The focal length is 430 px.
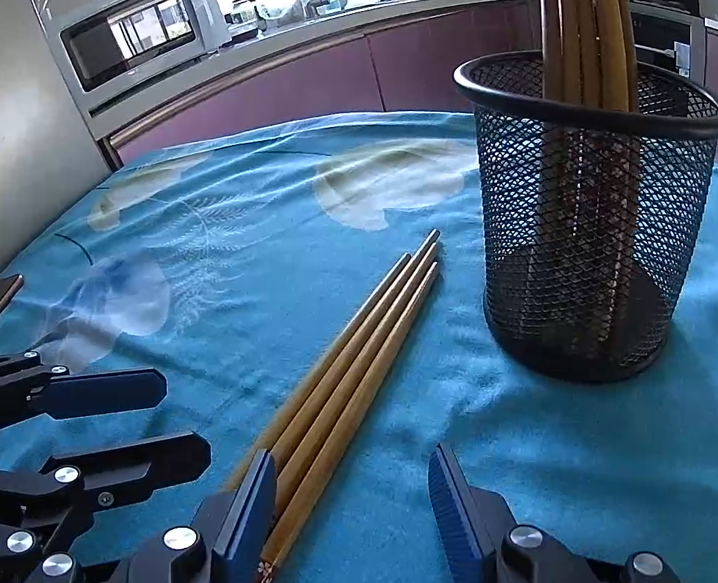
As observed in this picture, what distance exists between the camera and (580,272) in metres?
0.115

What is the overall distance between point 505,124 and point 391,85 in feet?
3.858

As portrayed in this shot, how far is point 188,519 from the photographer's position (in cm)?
12.7

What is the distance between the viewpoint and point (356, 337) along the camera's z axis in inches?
6.68

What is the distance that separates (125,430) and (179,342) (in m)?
0.054

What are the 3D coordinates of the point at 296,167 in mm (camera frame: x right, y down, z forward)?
(-49, -101, 331)

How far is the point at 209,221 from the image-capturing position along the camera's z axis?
0.300 meters

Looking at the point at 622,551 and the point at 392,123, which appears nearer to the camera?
the point at 622,551

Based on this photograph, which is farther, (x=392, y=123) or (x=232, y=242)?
(x=392, y=123)

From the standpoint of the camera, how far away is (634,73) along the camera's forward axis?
11.4 cm

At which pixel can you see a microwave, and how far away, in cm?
[134, 30], 70.4 cm

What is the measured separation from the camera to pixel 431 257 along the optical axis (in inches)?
7.98

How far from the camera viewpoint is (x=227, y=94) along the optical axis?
2.509 ft

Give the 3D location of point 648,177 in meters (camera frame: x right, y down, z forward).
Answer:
(0.074, -0.032, 0.088)

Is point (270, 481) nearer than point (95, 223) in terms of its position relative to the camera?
Yes

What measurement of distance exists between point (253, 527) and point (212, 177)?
0.342 metres

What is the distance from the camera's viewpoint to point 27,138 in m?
0.422

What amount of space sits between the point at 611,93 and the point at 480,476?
13.8 centimetres
